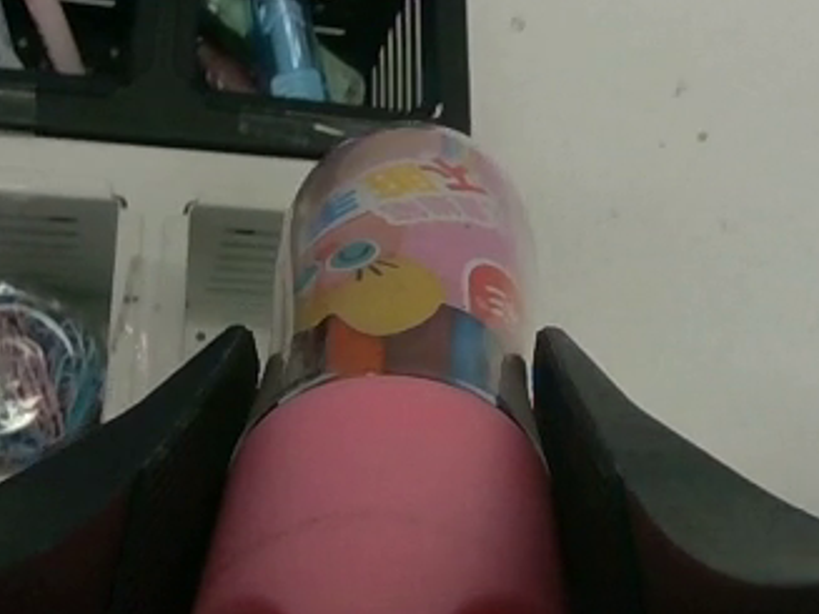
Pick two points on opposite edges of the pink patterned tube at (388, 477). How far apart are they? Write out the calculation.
Actual span ≈ 3.9 cm
Edge pixels: (229, 477), (544, 477)
Apparent span = 544 - 229 = 315 px
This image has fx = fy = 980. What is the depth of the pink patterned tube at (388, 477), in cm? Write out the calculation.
Depth = focal length × actual span / apparent span = 980 × 3.9 / 315 = 12.1 cm
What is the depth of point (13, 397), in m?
0.28
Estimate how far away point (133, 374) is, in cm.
24.8
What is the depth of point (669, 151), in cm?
47.8
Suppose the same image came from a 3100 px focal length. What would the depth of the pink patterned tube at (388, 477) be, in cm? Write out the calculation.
Depth = focal length × actual span / apparent span = 3100 × 3.9 / 315 = 38.4 cm
